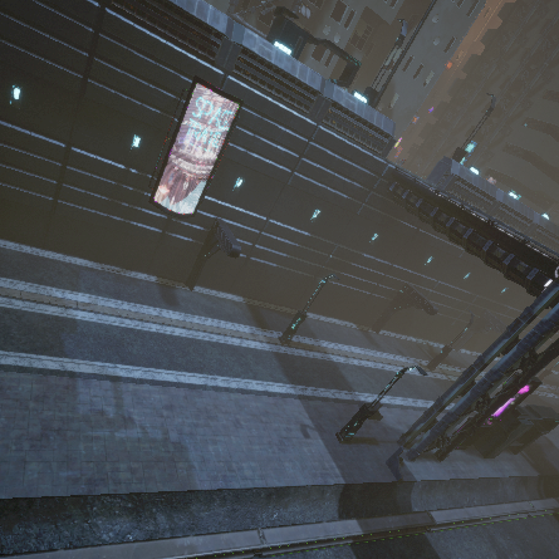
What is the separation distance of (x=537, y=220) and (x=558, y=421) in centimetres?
1782

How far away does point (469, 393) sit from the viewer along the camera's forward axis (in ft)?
66.8

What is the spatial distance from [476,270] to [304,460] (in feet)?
89.1

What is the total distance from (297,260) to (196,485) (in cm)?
1791

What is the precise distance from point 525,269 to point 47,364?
21.4 m

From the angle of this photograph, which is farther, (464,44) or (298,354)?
(464,44)

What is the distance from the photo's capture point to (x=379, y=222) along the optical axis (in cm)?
2991

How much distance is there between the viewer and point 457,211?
23.3 meters

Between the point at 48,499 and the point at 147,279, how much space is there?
14967 mm

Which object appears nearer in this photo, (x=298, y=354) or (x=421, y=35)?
(x=298, y=354)

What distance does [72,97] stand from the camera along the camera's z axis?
725 inches

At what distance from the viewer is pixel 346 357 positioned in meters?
28.8

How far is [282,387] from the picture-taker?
21603 millimetres

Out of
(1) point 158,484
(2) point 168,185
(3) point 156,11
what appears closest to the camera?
(1) point 158,484

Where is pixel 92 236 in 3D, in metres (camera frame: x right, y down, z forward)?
(-10.70, -2.38, 22.11)

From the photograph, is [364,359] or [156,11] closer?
[156,11]

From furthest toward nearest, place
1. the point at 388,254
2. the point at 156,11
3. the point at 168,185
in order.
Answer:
the point at 388,254
the point at 168,185
the point at 156,11

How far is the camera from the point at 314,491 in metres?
16.7

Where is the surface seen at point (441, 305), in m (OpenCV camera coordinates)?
(14.49, 2.62, 38.43)

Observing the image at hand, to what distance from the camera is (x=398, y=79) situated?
40631 millimetres

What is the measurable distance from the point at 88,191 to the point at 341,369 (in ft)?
61.3

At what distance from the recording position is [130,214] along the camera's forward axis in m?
22.1

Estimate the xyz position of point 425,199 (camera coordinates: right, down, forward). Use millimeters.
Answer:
(8604, -4690, 26020)
